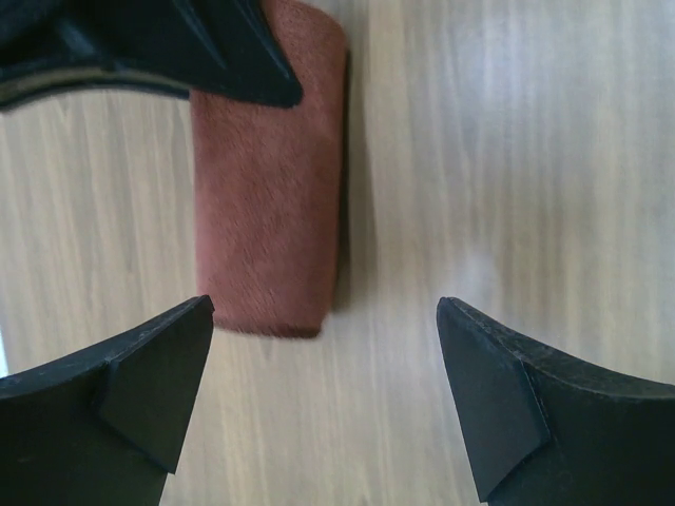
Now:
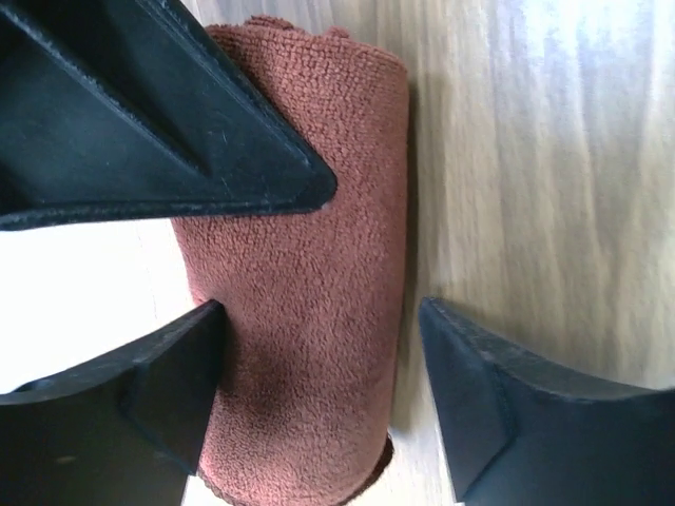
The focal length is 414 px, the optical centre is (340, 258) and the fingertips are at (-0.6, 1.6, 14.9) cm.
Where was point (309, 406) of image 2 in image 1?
[270, 260]
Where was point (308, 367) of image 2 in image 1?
[273, 234]
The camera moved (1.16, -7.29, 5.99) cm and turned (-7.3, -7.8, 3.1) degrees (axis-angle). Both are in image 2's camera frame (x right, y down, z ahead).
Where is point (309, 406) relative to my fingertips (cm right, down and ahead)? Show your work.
In image 1: (270, 260)
Lens distortion: small
With the camera's turn undone = (270, 260) rotated by (7.3, 7.8, -3.1) degrees = (326, 210)
Shift in y = 210 - 406 = -196 px
Pixels from centre = 210 - 258 = -48 px
Depth = (focal length * move down - pixels from centre * move ahead) / shift = (414 * (-7.29) - (-48) * 5.99) / (-196) = (-3018.06 - (-287.52)) / (-196) = -2730.54 / (-196) = 13.9 cm
Right of the camera = (x - centre x) * depth / focal length = (309 - 340) * 13.9 / 414 = -1.0 cm
Down from the camera = (y - centre y) * depth / focal length = (406 - 258) * 13.9 / 414 = 5.0 cm
Offset = (right, down, depth) - fingertips = (-1.0, 5.0, 13.9) - (-0.6, 1.6, 14.9) = (-0.4, 3.4, -1.0) cm
Between the fingers? maybe
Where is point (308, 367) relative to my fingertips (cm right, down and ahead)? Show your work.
In image 1: (273, 234)
Lens distortion: small
With the camera's turn undone = (273, 234) rotated by (7.3, 7.8, -3.1) degrees = (327, 183)
Shift in y = 183 - 367 = -184 px
Pixels from centre = 183 - 258 = -75 px
Depth = (focal length * move down - pixels from centre * move ahead) / shift = (414 * (-7.29) - (-75) * 5.99) / (-184) = (-3018.06 - (-449.25)) / (-184) = -2568.81 / (-184) = 14.0 cm
Right of the camera = (x - centre x) * depth / focal length = (308 - 340) * 14.0 / 414 = -1.1 cm
Down from the camera = (y - centre y) * depth / focal length = (367 - 258) * 14.0 / 414 = 3.7 cm
Offset = (right, down, depth) - fingertips = (-1.1, 3.7, 14.0) - (-0.6, 1.6, 14.9) = (-0.5, 2.1, -0.9) cm
Between the fingers? yes
